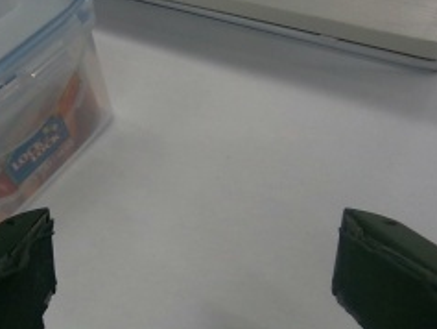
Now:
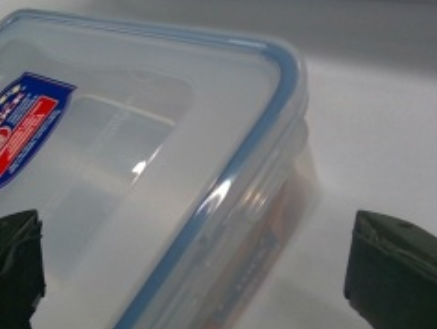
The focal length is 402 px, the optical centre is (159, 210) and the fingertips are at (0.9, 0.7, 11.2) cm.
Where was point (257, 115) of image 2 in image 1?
[53, 14]
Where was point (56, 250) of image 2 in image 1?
out of view
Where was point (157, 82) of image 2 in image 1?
out of view
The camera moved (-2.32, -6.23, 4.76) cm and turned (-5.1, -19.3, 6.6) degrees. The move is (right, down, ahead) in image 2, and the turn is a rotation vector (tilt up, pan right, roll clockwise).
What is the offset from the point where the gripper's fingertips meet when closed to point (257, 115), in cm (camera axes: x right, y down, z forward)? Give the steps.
Same point in image 1: (53, 14)
Lens distortion: small
With the camera's turn undone = (53, 14) rotated by (5.1, 19.3, -6.6) degrees = (165, -17)
Shift in y = -17 - 115 = -132 px
Pixels from centre = -17 - 210 = -227 px
Depth = (focal length · move down - pixels from centre · move ahead) / shift = (402 · (-6.23) - (-227) · 4.76) / (-132) = (-2504.46 - (-1080.52)) / (-132) = -1423.94 / (-132) = 10.8 cm
Right of the camera = (x - centre x) · depth / focal length = (257 - 159) · 10.8 / 402 = 2.6 cm
Down from the camera = (y - centre y) · depth / focal length = (115 - 210) · 10.8 / 402 = -2.6 cm
Offset = (right, down, depth) - fingertips = (2.6, -2.6, 10.8) - (0.9, 0.7, 11.2) = (1.7, -3.3, -0.4) cm
Between the fingers? no
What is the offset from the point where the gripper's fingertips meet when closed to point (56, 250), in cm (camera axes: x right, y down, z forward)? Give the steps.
Same point in image 1: out of view, so can't triangulate
Estimated depth ≈ 12.1 cm
Right of the camera = (x - centre x) · depth / focal length = (56 - 159) · 12.1 / 402 = -3.1 cm
Down from the camera = (y - centre y) · depth / focal length = (250 - 210) · 12.1 / 402 = 1.2 cm
Offset = (right, down, depth) - fingertips = (-3.1, 1.2, 12.1) - (0.9, 0.7, 11.2) = (-4.0, 0.5, 0.9) cm
Between the fingers? maybe
